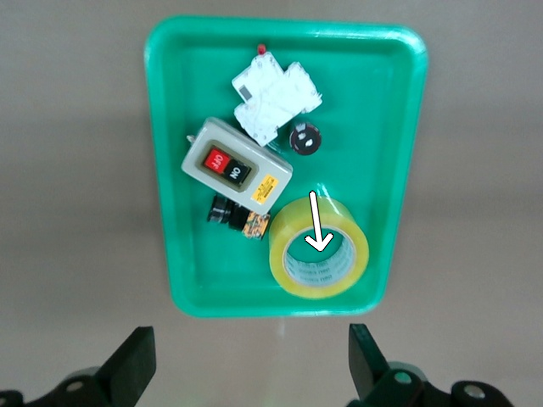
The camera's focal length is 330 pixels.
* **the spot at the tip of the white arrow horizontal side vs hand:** right
